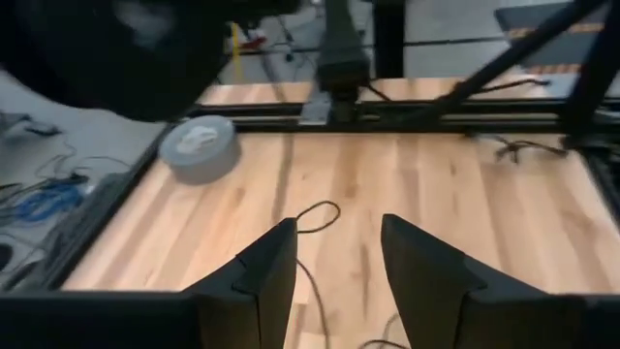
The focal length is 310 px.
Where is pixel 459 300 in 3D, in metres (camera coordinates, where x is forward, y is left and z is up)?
(0.061, -0.029, -0.024)

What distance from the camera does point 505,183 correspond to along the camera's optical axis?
0.45 m

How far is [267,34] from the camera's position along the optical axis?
107.71 inches

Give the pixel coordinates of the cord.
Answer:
(338,212)

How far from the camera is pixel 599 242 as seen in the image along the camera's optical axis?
14.56 inches

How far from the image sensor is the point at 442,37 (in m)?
2.33

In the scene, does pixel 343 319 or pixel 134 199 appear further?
pixel 134 199

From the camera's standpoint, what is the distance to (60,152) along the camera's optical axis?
6.676 ft

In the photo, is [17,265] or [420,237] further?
[17,265]

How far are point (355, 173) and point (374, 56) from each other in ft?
1.80

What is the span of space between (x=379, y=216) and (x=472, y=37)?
2350 mm

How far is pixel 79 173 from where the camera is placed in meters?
1.85

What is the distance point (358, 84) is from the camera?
1.701ft

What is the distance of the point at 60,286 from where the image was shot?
44.0cm

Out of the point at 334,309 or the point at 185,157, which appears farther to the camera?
the point at 185,157

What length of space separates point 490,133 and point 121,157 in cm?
201.2

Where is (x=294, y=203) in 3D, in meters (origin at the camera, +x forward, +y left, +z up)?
(0.485, 0.027, -0.039)

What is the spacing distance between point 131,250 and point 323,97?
429 mm
